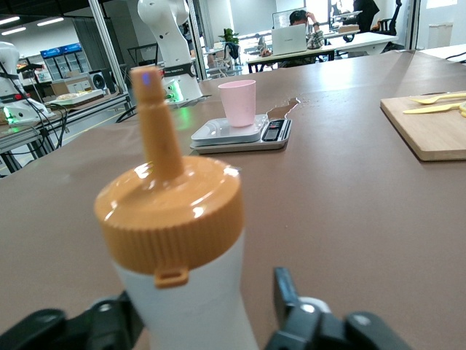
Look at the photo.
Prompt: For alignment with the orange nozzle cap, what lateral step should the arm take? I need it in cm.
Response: Should be 1.1 centimeters to the left.

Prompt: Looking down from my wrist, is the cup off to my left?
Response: no

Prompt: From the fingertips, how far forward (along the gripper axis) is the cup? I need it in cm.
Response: Still 41.2 centimeters.

